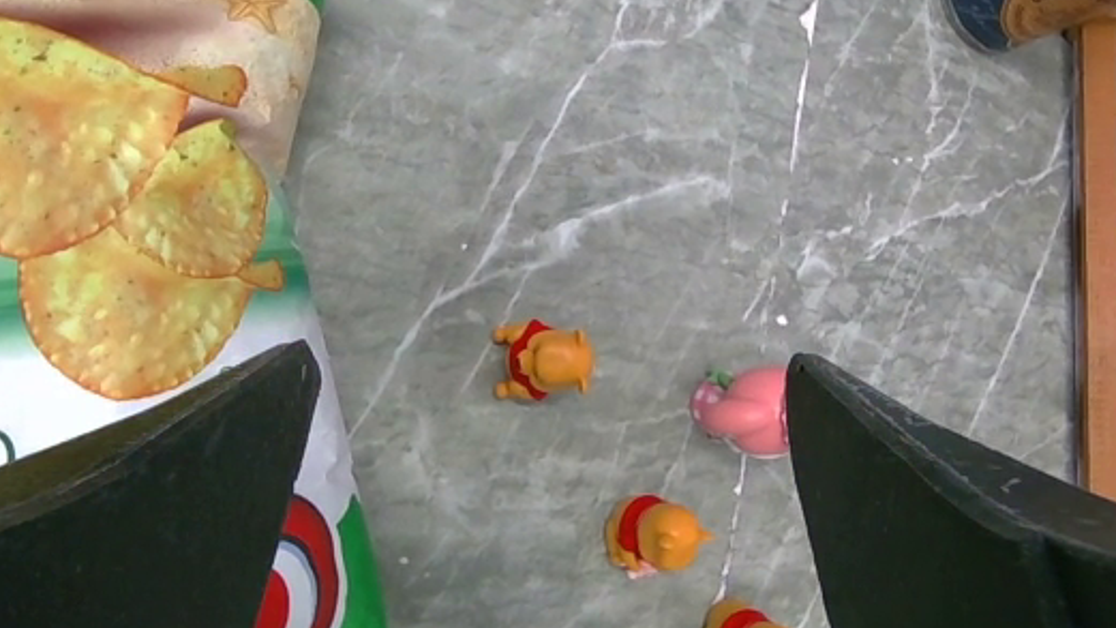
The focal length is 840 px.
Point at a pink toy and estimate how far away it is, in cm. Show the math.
Position in the image: (737, 410)
Edge pixels: (737, 376), (739, 449)
Apparent size = sqrt((739 - 737)**2 + (449 - 376)**2) = 73 px
Physical size ~ 3.0 cm
Distance = focal length * physical size / apparent size = 840 * 3.0 / 73 = 34.5 cm
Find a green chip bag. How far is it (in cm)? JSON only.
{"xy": [123, 88], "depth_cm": 21.8}
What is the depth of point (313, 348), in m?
0.257
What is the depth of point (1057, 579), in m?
0.064
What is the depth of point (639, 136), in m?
0.389
